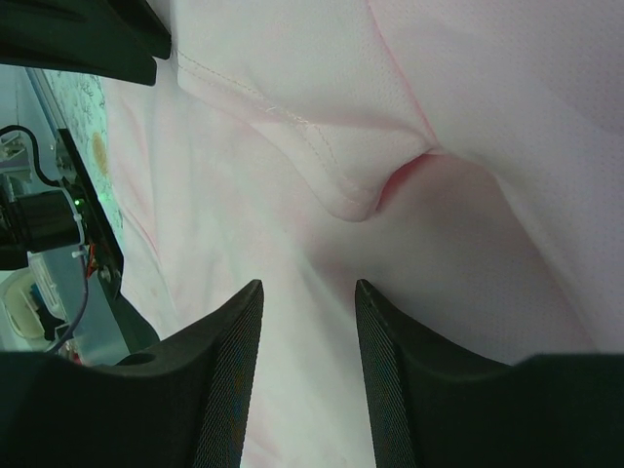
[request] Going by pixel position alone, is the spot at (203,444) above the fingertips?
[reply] No.
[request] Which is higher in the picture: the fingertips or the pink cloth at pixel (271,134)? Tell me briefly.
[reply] The pink cloth at pixel (271,134) is higher in the picture.
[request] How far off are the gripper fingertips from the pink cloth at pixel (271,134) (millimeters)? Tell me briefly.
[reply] The pink cloth at pixel (271,134) lies roughly 64 mm from the fingertips.
